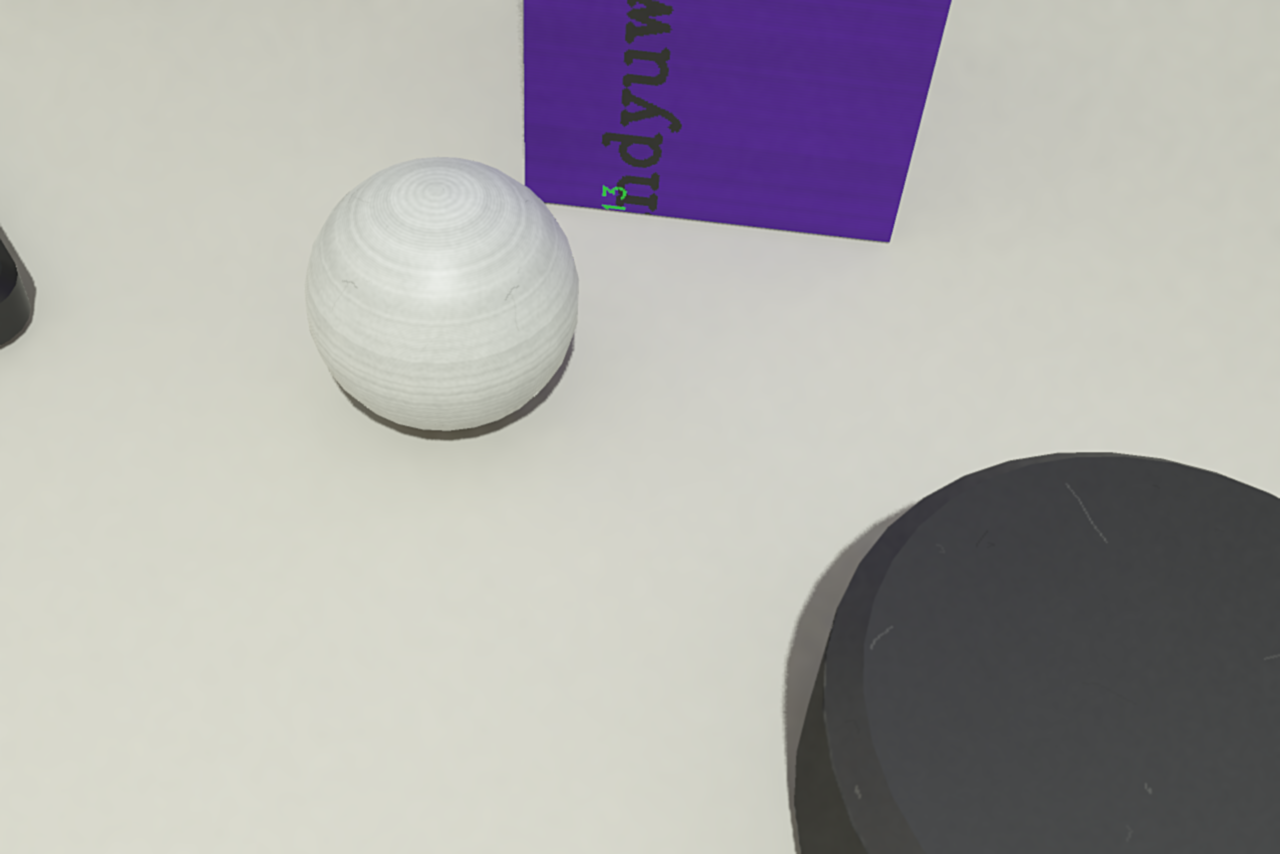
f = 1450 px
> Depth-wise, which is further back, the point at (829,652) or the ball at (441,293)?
The ball at (441,293)
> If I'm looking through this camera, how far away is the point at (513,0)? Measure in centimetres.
Approx. 31.8 cm
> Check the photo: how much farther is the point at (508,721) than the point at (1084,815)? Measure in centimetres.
Approx. 4.2 cm
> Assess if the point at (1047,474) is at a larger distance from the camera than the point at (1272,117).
No
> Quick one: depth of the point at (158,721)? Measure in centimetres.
Approx. 20.3 cm
